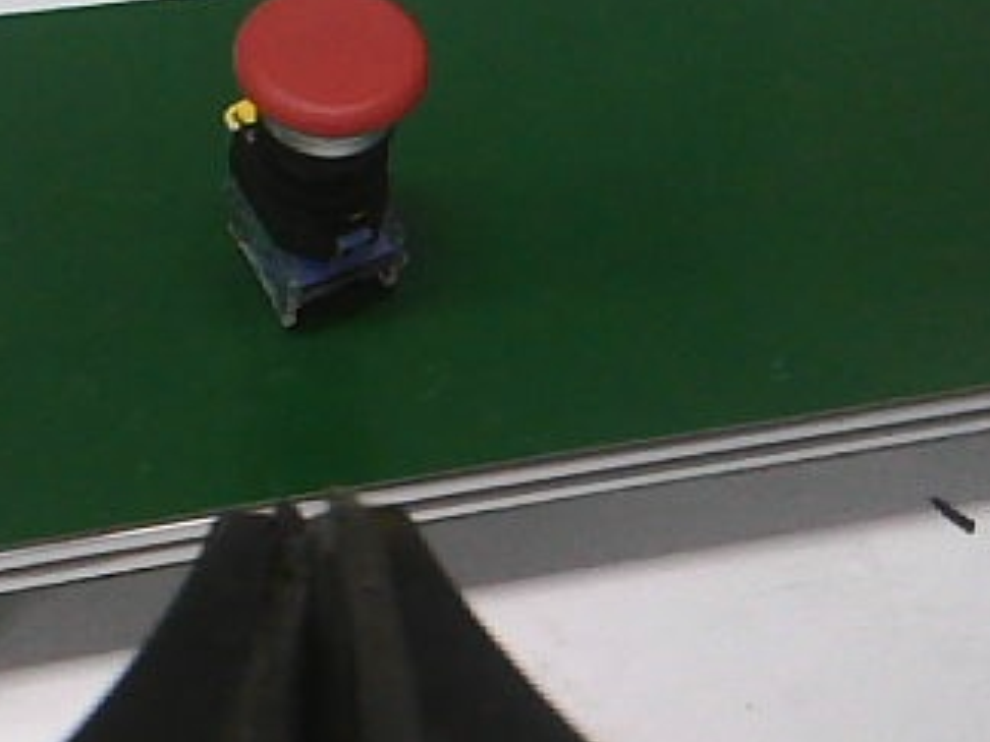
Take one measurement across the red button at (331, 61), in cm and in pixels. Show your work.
Real size ≈ 3.6 cm
Edges: (236, 61), (426, 61)
Apparent size = 426 - 236 = 190 px
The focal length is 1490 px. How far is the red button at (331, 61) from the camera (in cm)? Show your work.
Depth = focal length × real size / apparent size = 1490 × 3.6 / 190 = 28.2 cm
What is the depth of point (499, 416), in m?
0.333
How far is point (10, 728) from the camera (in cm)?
35.8
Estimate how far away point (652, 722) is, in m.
0.367
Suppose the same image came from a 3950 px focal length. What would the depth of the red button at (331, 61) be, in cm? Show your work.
Depth = focal length × real size / apparent size = 3950 × 3.6 / 190 = 74.8 cm
